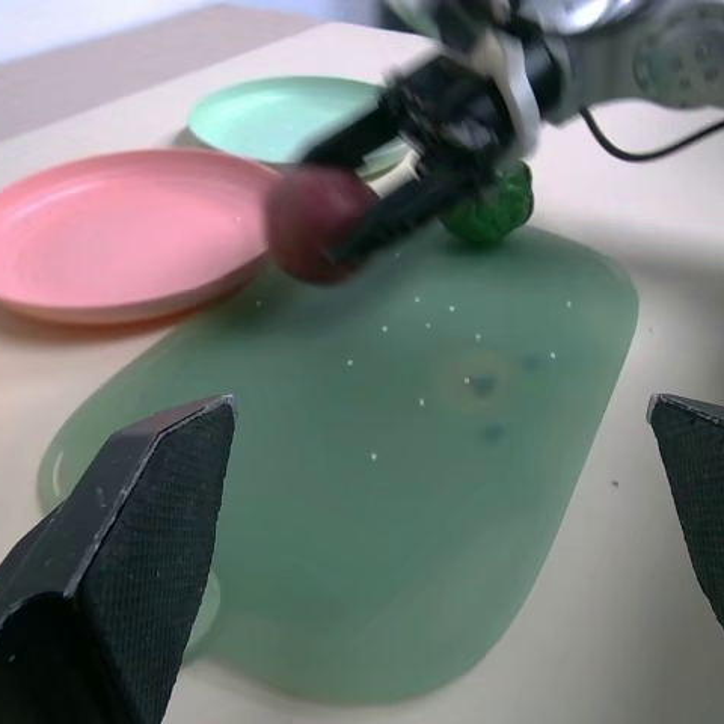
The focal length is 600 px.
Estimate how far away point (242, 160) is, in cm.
40.6
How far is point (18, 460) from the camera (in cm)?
24.4
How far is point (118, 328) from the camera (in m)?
0.309
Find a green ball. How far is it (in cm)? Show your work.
Pixel: (481, 222)
Edge pixels: (458, 239), (532, 184)
Apparent size = sqrt((532 - 458)**2 + (239 - 184)**2) = 92 px
Actual size ~ 5.4 cm
Distance = focal length * actual size / apparent size = 600 * 5.4 / 92 = 35.2 cm
